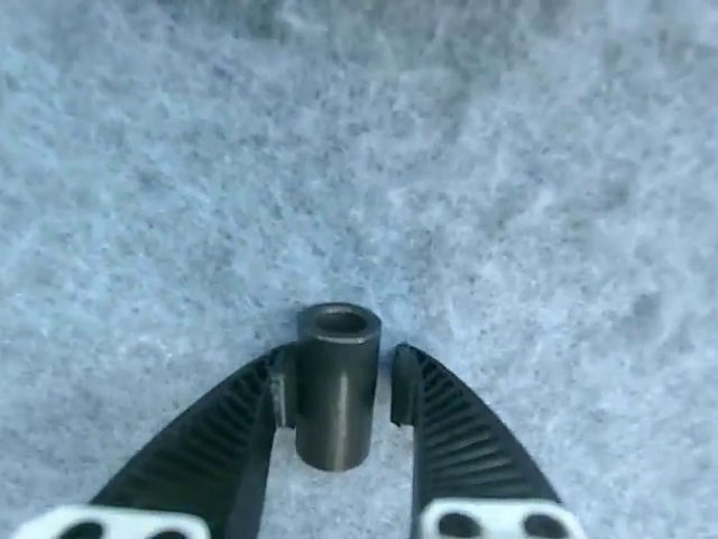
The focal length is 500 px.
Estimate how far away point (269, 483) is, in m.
0.133
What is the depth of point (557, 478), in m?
0.132
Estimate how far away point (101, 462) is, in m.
0.130
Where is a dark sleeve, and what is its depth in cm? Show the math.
Pixel: (338, 403)
Edges: (313, 466), (331, 303)
Size in the image = √((331 − 313)² + (466 − 303)²) = 164 px
Actual size ≈ 3.7 cm
Distance from the camera = focal length × actual size ÷ size in the image = 500 × 3.7 ÷ 164 = 11.3 cm
